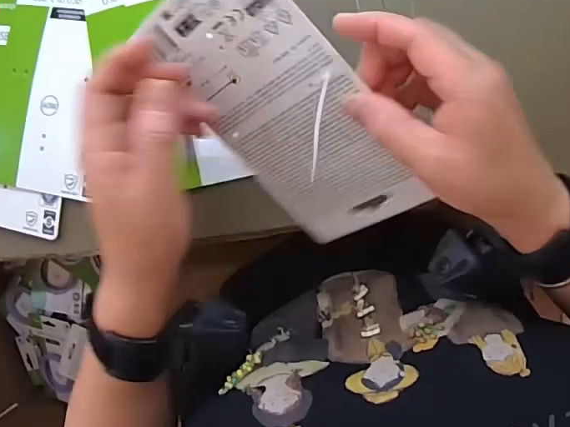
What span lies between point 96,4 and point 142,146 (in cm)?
16.1

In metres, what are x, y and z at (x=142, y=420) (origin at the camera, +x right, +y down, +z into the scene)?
(-0.093, 0.137, 0.306)

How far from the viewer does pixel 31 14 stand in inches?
13.00

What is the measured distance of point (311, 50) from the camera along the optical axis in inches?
9.57

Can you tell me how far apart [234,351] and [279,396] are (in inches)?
1.92

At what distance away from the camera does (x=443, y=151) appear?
0.223 meters

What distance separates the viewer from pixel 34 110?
1.102ft

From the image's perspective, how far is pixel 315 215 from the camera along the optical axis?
32.5 centimetres

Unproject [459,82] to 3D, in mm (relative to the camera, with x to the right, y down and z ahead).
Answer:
(77, -57, 212)

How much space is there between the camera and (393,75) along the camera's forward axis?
0.852 feet

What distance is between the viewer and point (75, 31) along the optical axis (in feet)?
1.085

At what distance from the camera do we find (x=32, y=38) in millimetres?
332

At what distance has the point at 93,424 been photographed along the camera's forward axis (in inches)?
12.23

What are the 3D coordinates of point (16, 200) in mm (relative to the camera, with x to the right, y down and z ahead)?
(-198, -4, 341)
